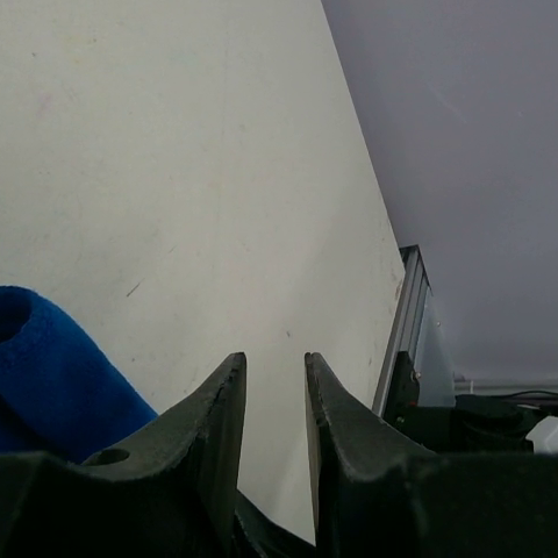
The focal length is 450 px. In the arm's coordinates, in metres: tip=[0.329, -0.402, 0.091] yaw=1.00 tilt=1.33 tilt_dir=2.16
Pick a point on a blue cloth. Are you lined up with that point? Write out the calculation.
Blue cloth: at (16, 380)
Going straight down, the gripper lands at: (107, 366)
Error right in the picture: about -0.053 m
Error up in the picture: about -0.009 m
Picture right, in the arm's axes = (cos(yaw), sin(yaw)) = (cos(1.00), sin(1.00)) = (0.540, 0.841)
Picture up, in the arm's axes = (-sin(yaw), cos(yaw)) = (-0.841, 0.540)
Move = error right * picture right + error up * picture up = -0.053 * (0.540, 0.841) + (-0.009) * (-0.841, 0.540) = (-0.021, -0.049) m
New position = tip + move = (0.329, -0.402) + (-0.021, -0.049) = (0.308, -0.451) m
Length of the move = sqrt((-0.021)^2 + (-0.049)^2) = 0.053 m
Lined up (within 0.02 m)? 0.053 >= 0.02, so no
